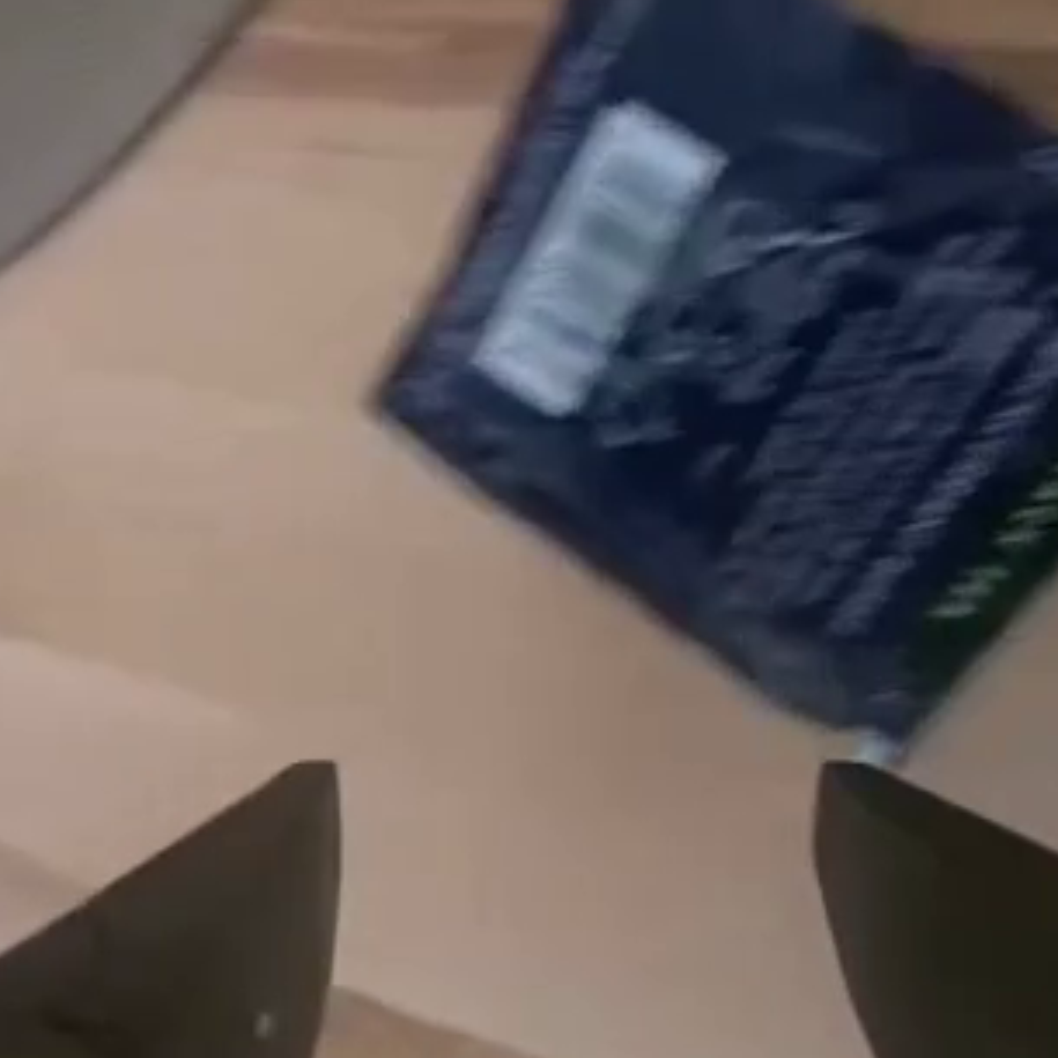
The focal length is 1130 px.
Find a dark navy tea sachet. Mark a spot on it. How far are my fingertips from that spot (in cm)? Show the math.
Where the fingertips would meet: at (591, 808), depth ~ 10.9 cm
Dark navy tea sachet: at (841, 369), depth ~ 12.1 cm
Forward = object depth - fingertip depth = 12.1 - 10.9 = 1.2 cm
Right of the fingertips ~ 2.8 cm
Down from the fingertips ~ -4.5 cm
Straight-line distance = sqrt(forward**2 + right**2 + down**2) = sqrt(1.2**2 + 2.8**2 + (-4.5)**2) = 5.4 cm
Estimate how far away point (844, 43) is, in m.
0.11
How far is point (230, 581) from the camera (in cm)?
16.5
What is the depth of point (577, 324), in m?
0.13
